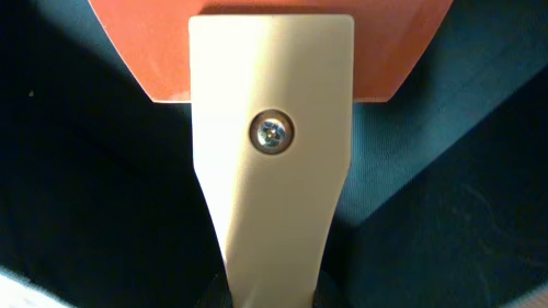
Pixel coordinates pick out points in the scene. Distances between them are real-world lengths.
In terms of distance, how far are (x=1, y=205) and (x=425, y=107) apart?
0.162 meters

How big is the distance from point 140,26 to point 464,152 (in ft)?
0.451

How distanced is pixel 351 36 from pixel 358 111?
0.094 meters

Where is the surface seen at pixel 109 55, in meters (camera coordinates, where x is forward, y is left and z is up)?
(0.144, 0.067, 0.040)

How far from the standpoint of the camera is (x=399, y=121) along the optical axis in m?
0.156

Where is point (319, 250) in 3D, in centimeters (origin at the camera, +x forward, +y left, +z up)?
(7.5, -1.0, -2.1)

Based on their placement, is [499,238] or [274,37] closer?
[274,37]

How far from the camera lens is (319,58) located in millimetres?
65

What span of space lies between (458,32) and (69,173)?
16.1cm

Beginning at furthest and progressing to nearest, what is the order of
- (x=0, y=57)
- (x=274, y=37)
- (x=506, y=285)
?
1. (x=0, y=57)
2. (x=506, y=285)
3. (x=274, y=37)

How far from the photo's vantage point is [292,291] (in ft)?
0.255

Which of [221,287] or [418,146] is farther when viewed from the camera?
[418,146]

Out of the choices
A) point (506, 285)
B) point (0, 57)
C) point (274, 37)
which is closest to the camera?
point (274, 37)

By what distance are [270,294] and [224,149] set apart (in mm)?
34

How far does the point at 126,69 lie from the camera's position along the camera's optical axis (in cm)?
14.7

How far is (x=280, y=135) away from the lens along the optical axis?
0.069 metres

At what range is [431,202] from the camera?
152mm

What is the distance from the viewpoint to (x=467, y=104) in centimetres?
15.2

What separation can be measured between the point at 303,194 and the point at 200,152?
22mm

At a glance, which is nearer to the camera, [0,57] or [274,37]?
[274,37]

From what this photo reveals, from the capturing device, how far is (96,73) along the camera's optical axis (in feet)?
0.484

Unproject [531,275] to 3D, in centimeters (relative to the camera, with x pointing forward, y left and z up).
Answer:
(10.3, -7.5, -3.6)

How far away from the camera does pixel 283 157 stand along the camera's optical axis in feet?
0.229
